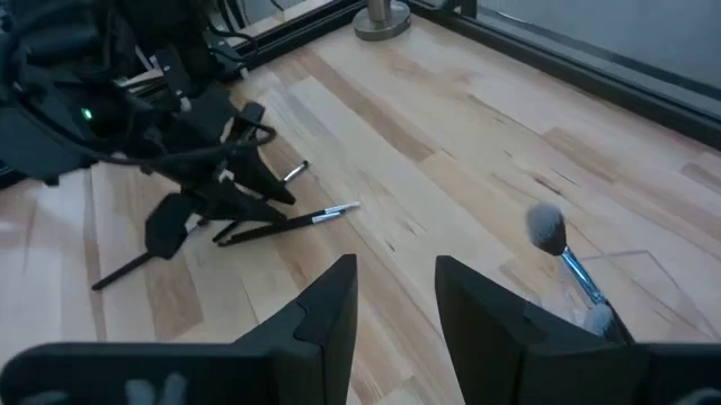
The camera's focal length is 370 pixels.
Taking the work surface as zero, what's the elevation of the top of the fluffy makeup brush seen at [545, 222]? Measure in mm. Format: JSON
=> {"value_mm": 118}
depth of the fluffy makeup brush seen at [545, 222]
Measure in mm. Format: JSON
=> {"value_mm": 197}
